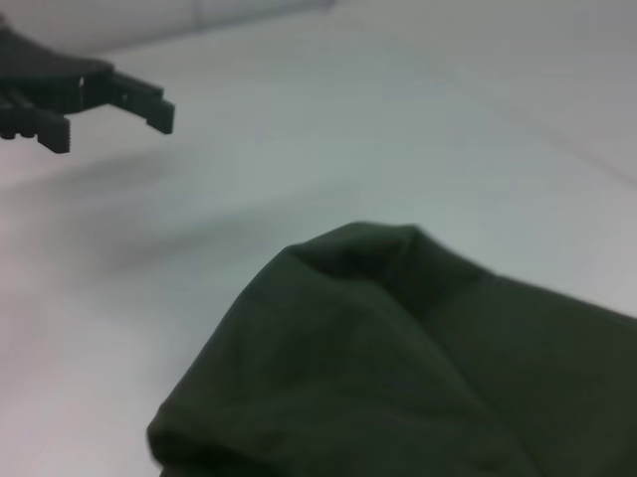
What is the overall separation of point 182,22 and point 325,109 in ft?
0.975

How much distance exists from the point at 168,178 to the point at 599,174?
372 mm

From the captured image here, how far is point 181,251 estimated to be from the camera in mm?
472

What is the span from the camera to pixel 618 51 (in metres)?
0.661

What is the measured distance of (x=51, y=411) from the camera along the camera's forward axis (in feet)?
1.227

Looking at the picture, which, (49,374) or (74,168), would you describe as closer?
(49,374)

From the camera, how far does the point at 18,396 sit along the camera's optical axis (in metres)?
0.384

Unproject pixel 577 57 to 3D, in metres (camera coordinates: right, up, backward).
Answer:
(0.275, 0.200, -0.661)

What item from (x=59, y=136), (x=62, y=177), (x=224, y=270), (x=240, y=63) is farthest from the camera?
(x=240, y=63)

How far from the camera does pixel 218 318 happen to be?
1.374 ft

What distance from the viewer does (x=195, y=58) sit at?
0.739 metres

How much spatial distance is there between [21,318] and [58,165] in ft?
0.636

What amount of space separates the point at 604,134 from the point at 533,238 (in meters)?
0.163

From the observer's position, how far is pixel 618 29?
701mm

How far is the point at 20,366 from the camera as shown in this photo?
40.2 cm

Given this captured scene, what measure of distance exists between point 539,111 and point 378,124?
155mm

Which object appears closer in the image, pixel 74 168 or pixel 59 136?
pixel 59 136

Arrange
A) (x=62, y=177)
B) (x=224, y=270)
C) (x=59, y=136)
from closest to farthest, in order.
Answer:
(x=59, y=136), (x=224, y=270), (x=62, y=177)

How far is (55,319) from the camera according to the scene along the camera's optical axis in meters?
0.429

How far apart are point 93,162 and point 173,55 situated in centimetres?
23.6

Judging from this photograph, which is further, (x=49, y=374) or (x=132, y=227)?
(x=132, y=227)

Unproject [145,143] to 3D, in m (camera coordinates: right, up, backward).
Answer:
(-0.175, 0.096, -0.595)

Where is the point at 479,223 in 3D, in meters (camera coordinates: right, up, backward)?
(0.121, 0.014, -0.470)
